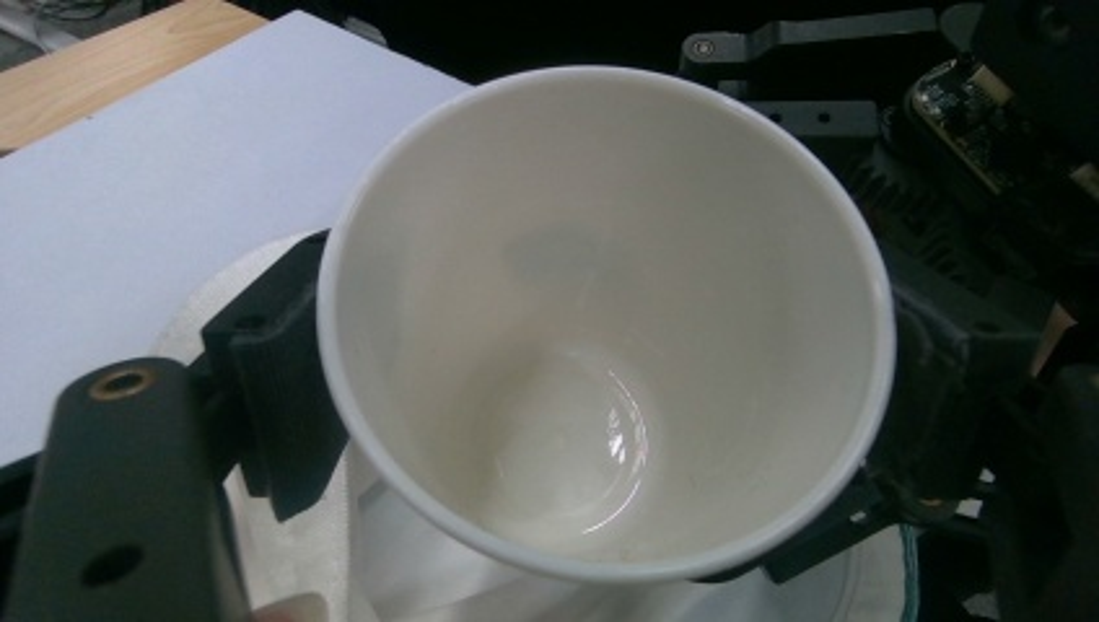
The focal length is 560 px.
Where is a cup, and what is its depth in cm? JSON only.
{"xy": [610, 317], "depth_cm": 13.5}
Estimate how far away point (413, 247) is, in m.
0.097
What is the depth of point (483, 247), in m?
0.112
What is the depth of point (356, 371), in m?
0.079
